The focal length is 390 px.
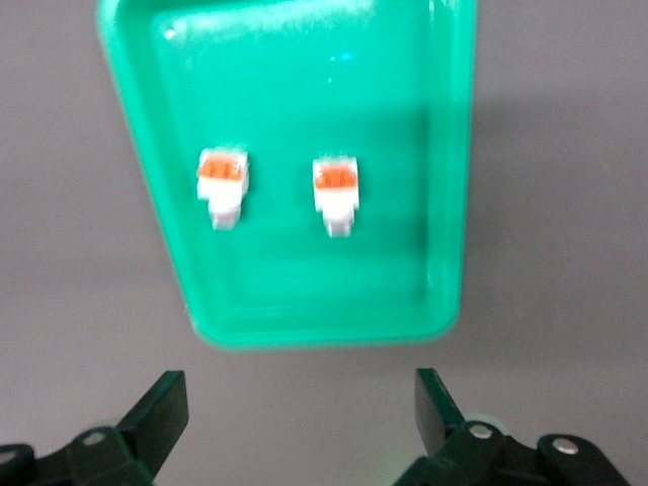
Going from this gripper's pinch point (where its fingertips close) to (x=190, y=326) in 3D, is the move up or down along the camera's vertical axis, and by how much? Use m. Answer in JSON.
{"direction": "down", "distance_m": 0.027}

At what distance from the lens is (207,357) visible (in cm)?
46.0

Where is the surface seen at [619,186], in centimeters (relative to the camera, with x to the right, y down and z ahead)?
(25.7, -5.3, 34.2)

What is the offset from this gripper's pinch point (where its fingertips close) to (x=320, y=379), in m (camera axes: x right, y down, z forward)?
(0.002, 0.095, 0.302)

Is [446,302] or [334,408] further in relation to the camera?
[334,408]

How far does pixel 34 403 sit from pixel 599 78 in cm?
71.6

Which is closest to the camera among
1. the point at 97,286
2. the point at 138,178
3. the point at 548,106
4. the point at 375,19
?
the point at 375,19

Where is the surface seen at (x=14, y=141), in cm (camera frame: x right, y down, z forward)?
(-28.1, -9.5, 35.0)

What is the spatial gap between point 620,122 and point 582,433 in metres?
0.384

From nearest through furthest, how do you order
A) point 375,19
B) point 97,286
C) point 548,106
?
point 375,19, point 548,106, point 97,286

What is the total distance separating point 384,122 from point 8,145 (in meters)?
0.337

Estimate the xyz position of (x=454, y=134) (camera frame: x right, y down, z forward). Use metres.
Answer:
(0.097, -0.087, 0.300)

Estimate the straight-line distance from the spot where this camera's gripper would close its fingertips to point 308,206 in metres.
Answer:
0.224

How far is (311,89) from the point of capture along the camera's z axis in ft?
1.041

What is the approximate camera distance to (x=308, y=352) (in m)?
0.448

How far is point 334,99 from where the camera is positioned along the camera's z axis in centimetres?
32.0

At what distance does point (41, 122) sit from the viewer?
13.42 inches

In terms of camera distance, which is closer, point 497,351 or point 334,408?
point 497,351

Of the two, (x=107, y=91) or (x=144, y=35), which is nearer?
(x=144, y=35)

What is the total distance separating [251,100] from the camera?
0.324 metres

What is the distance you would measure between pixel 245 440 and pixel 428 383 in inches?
18.41

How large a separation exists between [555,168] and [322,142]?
0.666 feet

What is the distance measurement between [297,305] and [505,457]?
0.326 meters

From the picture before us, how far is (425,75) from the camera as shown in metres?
0.308

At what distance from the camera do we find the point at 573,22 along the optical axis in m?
0.288

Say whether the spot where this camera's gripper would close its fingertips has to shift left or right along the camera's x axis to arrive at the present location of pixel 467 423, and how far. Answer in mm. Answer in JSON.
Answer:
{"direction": "right", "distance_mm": 50}

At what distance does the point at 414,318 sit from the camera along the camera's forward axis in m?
0.396
